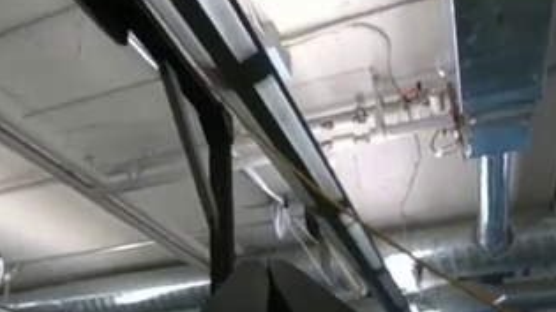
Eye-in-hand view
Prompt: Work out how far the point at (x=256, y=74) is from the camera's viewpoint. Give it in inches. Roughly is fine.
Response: That's 74 inches.

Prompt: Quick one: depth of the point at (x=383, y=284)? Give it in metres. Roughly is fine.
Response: It's roughly 4.18 metres from the lens.

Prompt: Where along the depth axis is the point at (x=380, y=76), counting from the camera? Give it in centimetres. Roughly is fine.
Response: Around 348 centimetres.

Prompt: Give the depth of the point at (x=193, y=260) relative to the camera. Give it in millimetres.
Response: Maybe 5031 millimetres.

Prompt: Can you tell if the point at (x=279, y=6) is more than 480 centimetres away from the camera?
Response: Nope

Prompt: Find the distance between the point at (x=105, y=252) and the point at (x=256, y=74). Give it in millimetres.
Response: Estimated: 4098 millimetres.

